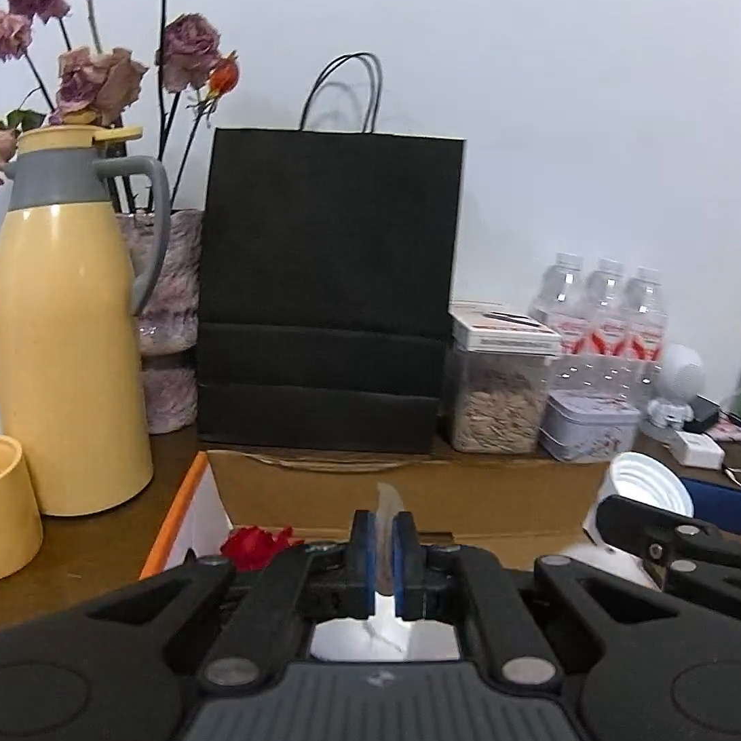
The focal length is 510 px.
> Numbering them 1 and 2 from the right in this photo, which gets number 1, the tall yellow thermos jug or the red fabric flower near <251, 547>?
The red fabric flower.
> If the box near <518, 507> had to be moved to sit on the centre marker, should it go right or left?
Left.
> Would it be a mistake to describe the red fabric flower near <251, 547> as being to the left of the tall yellow thermos jug in this photo?
Yes.
